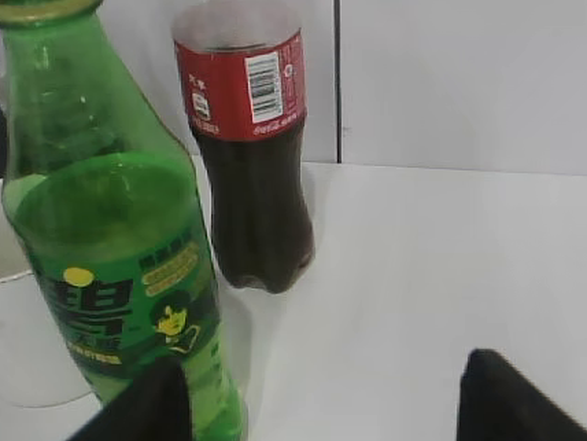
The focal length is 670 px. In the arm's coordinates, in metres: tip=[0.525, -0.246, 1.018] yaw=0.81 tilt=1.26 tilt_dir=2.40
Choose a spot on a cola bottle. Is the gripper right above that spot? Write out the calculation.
Cola bottle: pixel (237, 37)
Going straight down, the gripper lands: below the picture
Offset right in the picture: about -0.040 m
Offset up in the picture: about 0.235 m
Picture right, in the arm's axes = (cos(yaw), sin(yaw)) = (cos(0.81), sin(0.81)) = (0.689, 0.724)
Picture up, in the arm's axes = (-sin(yaw), cos(yaw)) = (-0.724, 0.689)
Move = offset right * picture right + offset up * picture up = -0.040 * (0.689, 0.724) + 0.235 * (-0.724, 0.689) = (-0.198, 0.133) m
Goal = tip + move = (0.525, -0.246) + (-0.198, 0.133) = (0.327, -0.113) m
Distance to move = sqrt((-0.198)^2 + 0.133^2) = 0.239 m
Lined up (within 0.02 m)? 0.239 >= 0.02, so no
